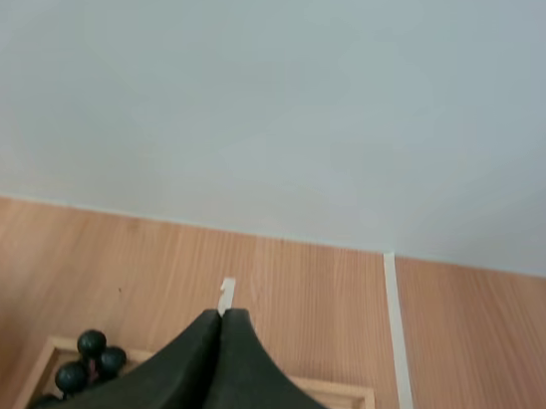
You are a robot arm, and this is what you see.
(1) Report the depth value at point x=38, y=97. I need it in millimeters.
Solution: Point x=38, y=97 sits about 312mm away.
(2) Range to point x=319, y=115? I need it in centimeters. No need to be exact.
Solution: The camera is 30cm from point x=319, y=115.
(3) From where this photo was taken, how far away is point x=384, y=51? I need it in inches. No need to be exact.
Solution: Point x=384, y=51 sits about 10in away.
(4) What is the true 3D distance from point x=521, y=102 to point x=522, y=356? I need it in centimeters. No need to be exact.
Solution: Estimated: 24cm.
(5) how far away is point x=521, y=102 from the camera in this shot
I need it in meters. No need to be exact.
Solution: That's 0.27m.
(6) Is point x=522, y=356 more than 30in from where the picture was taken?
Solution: no
